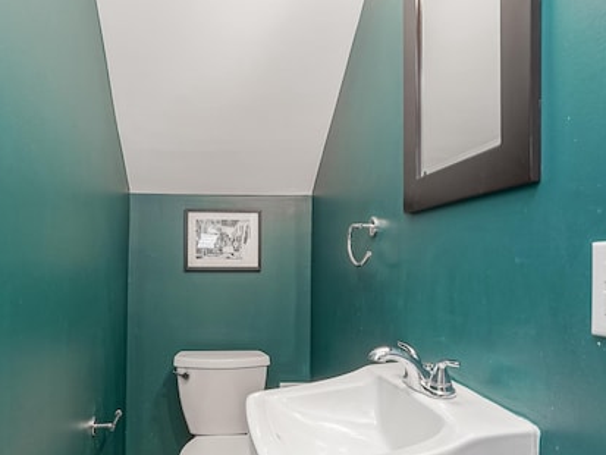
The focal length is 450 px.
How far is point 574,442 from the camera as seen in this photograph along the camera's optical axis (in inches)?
25.3

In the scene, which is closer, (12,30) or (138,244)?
(12,30)

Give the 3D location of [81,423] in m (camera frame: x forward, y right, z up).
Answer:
(1.36, -0.71, -0.63)

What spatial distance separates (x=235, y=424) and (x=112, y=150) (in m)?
1.36

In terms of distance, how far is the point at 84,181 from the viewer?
1433mm

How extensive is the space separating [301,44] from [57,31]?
0.92 meters

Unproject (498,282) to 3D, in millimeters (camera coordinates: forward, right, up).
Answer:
(844, 361, -104)

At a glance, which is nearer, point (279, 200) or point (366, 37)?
point (366, 37)

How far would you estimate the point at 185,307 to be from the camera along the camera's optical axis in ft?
7.59

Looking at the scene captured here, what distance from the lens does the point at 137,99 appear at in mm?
1881

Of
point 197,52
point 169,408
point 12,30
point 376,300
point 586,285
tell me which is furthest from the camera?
point 169,408

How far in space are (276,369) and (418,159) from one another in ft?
5.21

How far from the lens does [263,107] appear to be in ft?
6.55

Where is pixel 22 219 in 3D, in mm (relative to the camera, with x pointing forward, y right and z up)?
(958, -622, 17)

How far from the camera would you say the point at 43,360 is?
3.44ft

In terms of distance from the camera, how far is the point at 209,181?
230 cm

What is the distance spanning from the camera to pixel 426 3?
1.16 meters

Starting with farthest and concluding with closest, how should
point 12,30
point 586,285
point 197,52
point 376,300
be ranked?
1. point 197,52
2. point 376,300
3. point 12,30
4. point 586,285

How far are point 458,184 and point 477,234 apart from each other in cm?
11

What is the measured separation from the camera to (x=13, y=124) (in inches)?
36.4

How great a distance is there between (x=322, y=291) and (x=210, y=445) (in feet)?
2.84

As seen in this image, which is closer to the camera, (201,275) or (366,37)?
(366,37)

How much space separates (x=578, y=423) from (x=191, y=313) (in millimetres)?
1951
